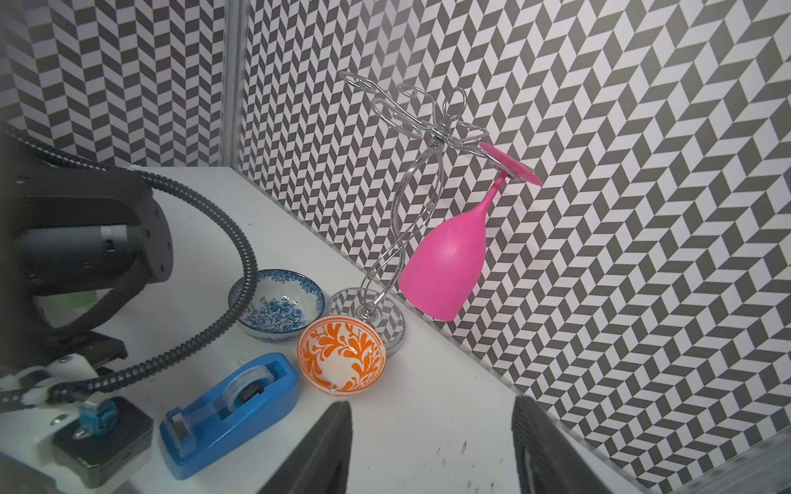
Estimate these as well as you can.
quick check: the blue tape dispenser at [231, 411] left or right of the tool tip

left

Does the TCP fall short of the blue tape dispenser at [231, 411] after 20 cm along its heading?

no

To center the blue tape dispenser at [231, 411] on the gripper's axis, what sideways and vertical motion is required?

left by 19.2 cm; down by 17.2 cm

